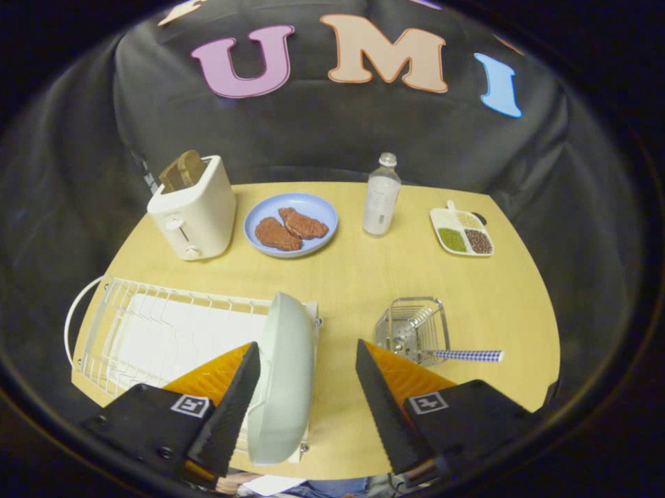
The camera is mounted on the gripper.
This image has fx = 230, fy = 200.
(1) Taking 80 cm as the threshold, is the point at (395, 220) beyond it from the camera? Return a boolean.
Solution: False
